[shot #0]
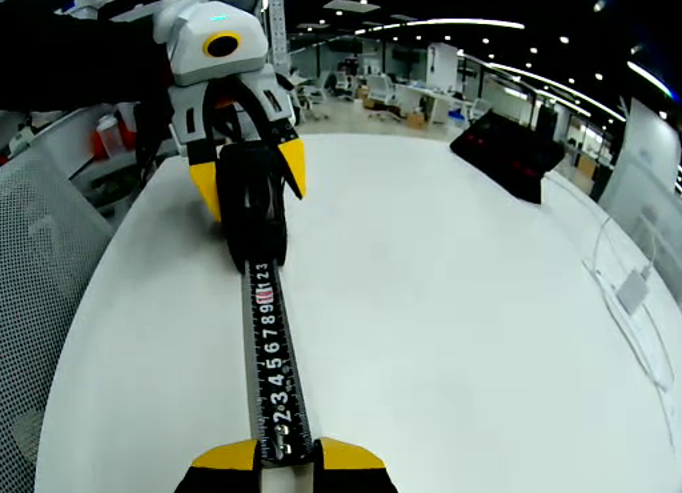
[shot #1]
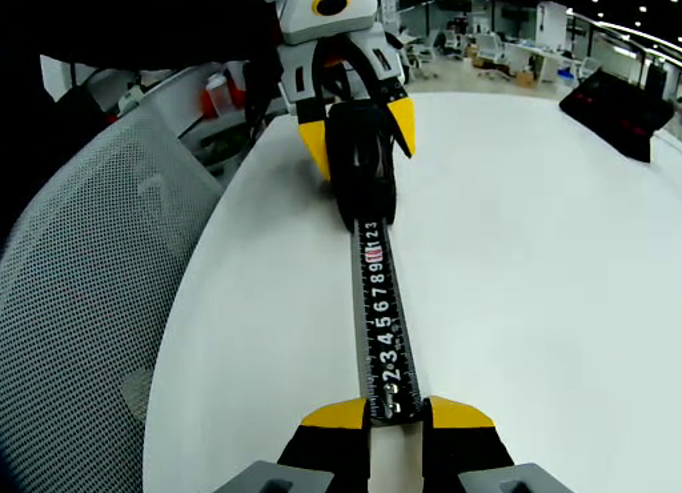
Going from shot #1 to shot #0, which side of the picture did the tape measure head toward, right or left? Left
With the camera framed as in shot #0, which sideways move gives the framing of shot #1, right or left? Left
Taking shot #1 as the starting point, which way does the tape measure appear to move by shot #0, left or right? Left
